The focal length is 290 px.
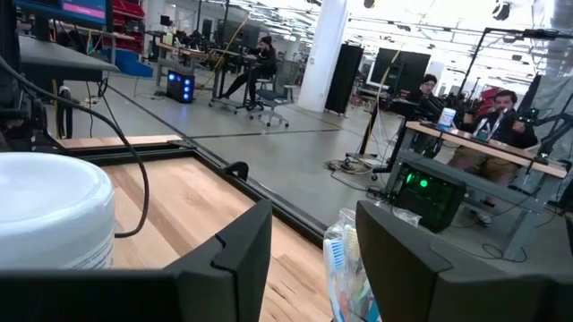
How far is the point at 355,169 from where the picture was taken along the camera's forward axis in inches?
145.35

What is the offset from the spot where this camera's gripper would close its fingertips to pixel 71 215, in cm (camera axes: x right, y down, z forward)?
(-13.3, 1.2, 5.4)

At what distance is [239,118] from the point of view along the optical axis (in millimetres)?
4838

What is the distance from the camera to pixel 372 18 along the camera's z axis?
521.7 centimetres

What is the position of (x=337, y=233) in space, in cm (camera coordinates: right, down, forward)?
(4.3, 6.0, 24.7)

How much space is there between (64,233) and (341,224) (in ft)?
0.647

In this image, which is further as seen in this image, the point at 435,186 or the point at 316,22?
the point at 316,22

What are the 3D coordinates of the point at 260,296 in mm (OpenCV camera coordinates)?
(-8, 40, 85)

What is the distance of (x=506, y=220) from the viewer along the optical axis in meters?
3.021

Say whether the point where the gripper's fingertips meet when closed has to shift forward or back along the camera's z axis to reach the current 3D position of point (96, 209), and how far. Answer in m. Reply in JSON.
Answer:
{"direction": "forward", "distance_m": 0.068}

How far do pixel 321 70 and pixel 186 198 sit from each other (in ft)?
18.989

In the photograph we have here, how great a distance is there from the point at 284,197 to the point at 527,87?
3340 mm

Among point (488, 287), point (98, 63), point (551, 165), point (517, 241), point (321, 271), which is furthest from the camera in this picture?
point (517, 241)

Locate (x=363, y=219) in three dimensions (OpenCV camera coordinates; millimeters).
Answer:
(25, 19, 96)

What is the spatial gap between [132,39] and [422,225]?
5826 mm

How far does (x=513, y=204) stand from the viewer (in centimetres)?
248.9

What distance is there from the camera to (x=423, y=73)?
10.396 ft

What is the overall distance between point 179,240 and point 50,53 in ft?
3.192

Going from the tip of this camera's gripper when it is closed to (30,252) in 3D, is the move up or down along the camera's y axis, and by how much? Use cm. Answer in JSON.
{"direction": "down", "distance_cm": 2.8}

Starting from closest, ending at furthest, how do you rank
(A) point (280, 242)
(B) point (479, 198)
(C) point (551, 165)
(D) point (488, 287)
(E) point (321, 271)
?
(D) point (488, 287)
(E) point (321, 271)
(A) point (280, 242)
(C) point (551, 165)
(B) point (479, 198)

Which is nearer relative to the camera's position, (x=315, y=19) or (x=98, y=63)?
(x=98, y=63)

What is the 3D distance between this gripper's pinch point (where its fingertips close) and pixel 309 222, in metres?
0.501

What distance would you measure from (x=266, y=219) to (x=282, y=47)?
6.113 m

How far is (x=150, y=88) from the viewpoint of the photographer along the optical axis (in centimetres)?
526.8

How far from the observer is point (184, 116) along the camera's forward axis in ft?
13.675

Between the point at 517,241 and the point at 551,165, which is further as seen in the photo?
the point at 517,241

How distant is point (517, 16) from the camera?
163.32 inches
